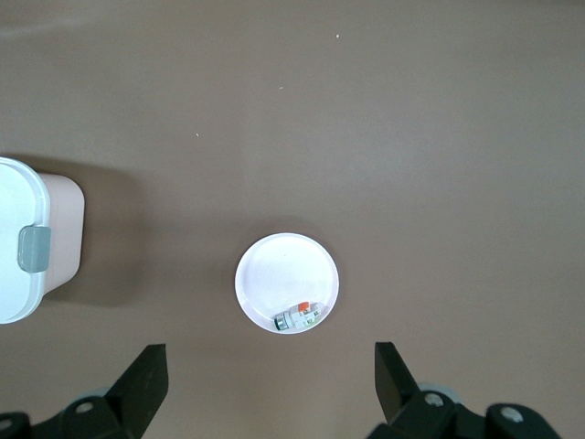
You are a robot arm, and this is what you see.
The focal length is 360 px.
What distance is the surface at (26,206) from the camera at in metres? About 0.481m.
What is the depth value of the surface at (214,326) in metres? I'd estimate 0.659m.
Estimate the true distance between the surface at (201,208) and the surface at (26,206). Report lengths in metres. Straight line: 0.255m.
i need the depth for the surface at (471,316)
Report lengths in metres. Maybe 0.649m.
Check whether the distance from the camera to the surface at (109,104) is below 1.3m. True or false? true
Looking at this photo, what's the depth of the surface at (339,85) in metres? Depth: 0.611m.
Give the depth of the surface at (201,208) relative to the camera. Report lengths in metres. About 0.637m from the camera.
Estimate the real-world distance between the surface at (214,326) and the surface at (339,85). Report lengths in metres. Straight line: 0.491m.
